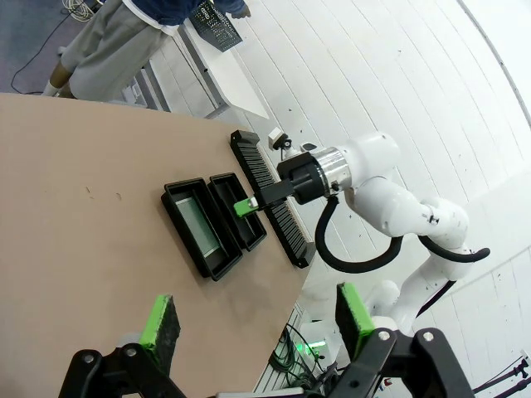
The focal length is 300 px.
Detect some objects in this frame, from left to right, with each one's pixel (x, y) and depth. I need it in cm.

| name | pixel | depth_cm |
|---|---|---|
| black plastic tray | [214, 264] | 56.5 |
| black plastic tray | [226, 190] | 75.5 |
| black slotted rack | [300, 252] | 95.9 |

